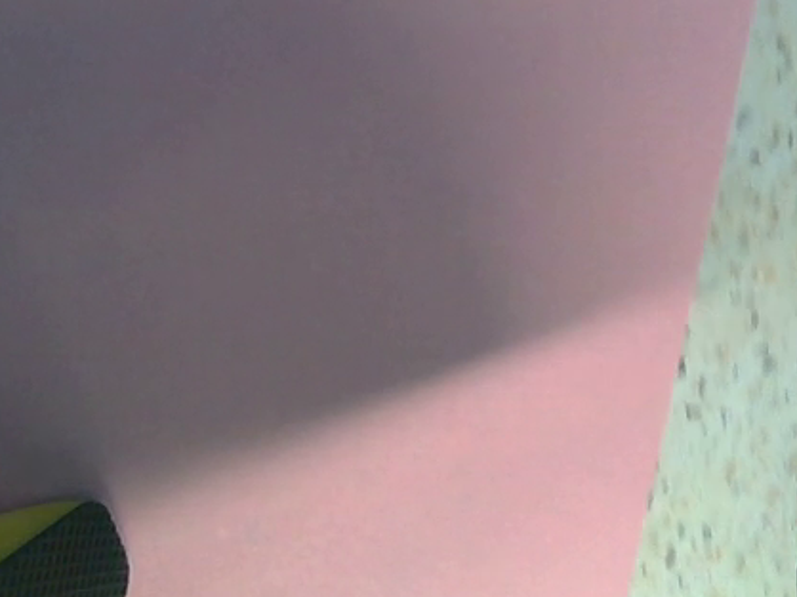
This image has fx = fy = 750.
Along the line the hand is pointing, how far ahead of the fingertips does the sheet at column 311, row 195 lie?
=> 2.3 cm
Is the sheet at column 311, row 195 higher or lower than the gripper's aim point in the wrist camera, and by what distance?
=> 3.7 cm up
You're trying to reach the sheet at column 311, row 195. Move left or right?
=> left
